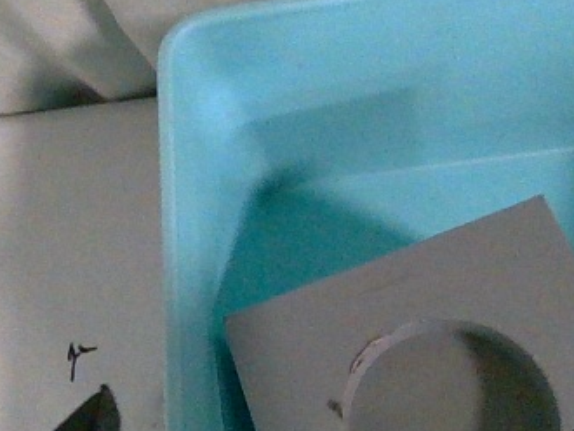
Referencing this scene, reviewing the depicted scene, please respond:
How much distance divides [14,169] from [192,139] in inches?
5.70

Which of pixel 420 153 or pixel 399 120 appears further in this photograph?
pixel 420 153

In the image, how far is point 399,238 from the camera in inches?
10.44

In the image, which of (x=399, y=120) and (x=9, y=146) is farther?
(x=9, y=146)

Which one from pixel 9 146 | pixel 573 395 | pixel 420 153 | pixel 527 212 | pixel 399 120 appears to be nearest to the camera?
pixel 573 395

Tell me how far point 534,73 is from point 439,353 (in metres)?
0.10

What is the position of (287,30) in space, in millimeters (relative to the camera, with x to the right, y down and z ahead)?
(0, -52, 198)

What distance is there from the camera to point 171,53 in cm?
18.7

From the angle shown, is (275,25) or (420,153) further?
(420,153)

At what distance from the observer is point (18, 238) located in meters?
0.29

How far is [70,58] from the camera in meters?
0.27

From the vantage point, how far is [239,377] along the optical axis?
0.19 metres

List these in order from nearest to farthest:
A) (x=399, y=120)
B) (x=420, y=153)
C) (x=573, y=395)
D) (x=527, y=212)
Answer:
(x=573, y=395)
(x=527, y=212)
(x=399, y=120)
(x=420, y=153)

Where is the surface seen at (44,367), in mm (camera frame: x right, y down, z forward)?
(-96, 61, 270)

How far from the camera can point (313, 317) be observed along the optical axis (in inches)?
7.10

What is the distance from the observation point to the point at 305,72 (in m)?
0.21

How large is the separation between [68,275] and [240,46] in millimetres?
134

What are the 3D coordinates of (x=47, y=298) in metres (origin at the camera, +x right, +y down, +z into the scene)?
(-0.098, 0.034, 0.281)

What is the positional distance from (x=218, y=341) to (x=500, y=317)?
77 millimetres

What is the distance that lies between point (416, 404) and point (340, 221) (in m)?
0.11

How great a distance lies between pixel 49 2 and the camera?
23.0 centimetres

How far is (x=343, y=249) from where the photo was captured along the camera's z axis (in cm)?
26.6

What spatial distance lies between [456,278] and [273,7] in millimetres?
87
